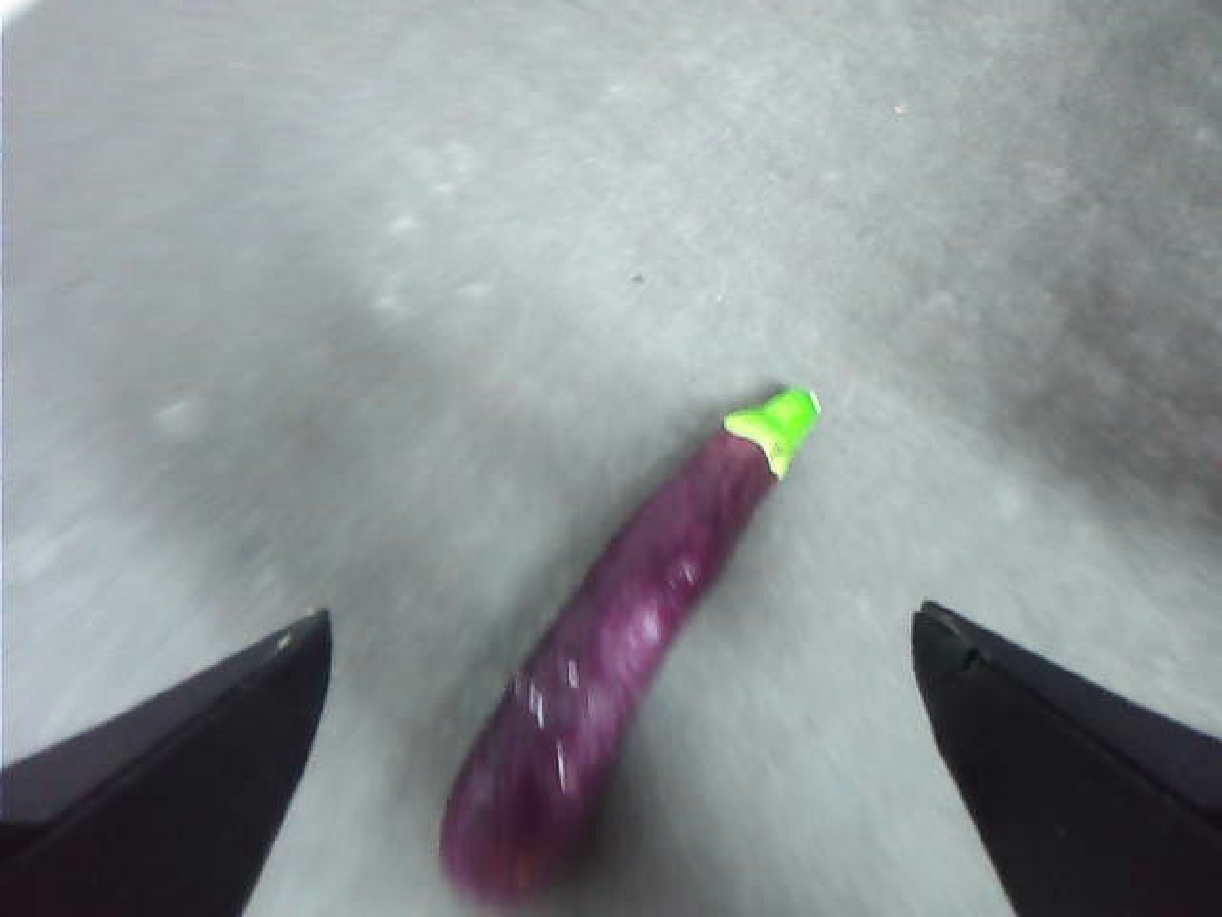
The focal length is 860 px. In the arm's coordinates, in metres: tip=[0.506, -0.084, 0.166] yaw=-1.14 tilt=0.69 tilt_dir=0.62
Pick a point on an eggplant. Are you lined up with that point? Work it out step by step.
Eggplant: pixel (611, 660)
Spot straight below the gripper: (700, 690)
Error right in the image ~ -0.022 m
Error up in the image ~ 0.006 m
Image right, in the arm's axes = (cos(yaw), sin(yaw)) = (cos(-1.14), sin(-1.14)) = (0.418, -0.909)
Image up, in the arm's axes = (-sin(yaw), cos(yaw)) = (0.909, 0.418)
Move = error right * image right + error up * image up = -0.022 * (0.418, -0.909) + 0.006 * (0.909, 0.418) = (-0.004, 0.023) m
New position = tip + move = (0.506, -0.084) + (-0.004, 0.023) = (0.502, -0.061) m
Distance to move = sqrt((-0.004)**2 + 0.023**2) = 0.023 m
Lined up (within 0.02 m)? 0.023 >= 0.02, so no
